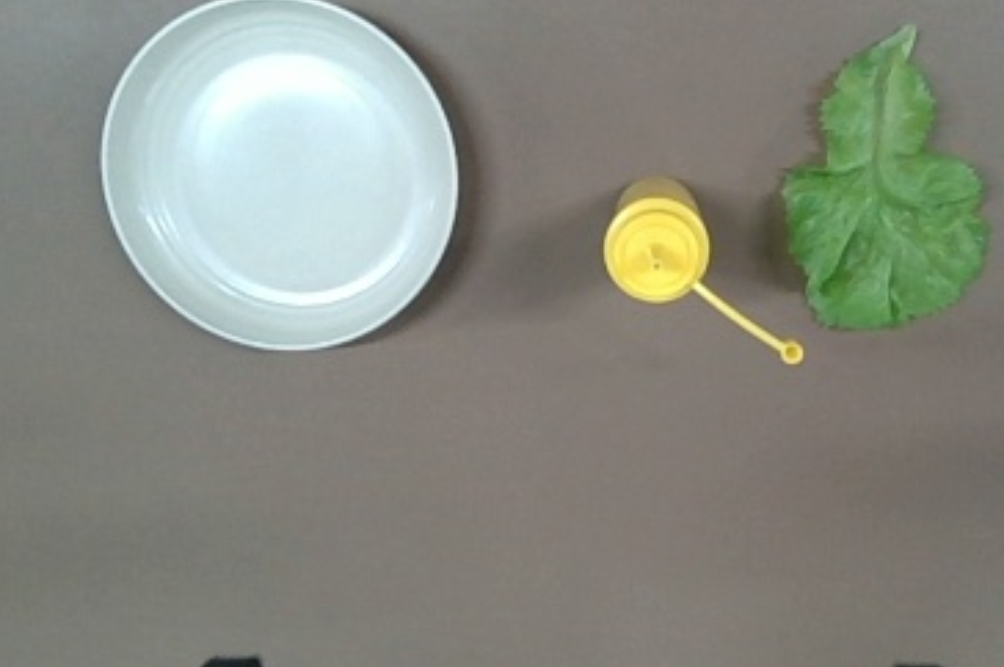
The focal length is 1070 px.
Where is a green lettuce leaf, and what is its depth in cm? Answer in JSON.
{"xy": [886, 230], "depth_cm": 60.8}
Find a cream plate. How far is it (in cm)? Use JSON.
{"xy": [279, 175], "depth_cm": 60.9}
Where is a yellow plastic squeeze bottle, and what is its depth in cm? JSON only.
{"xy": [660, 243], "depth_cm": 46.9}
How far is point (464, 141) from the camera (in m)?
0.61
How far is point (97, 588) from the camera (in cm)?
66.9
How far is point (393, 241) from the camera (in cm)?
61.4
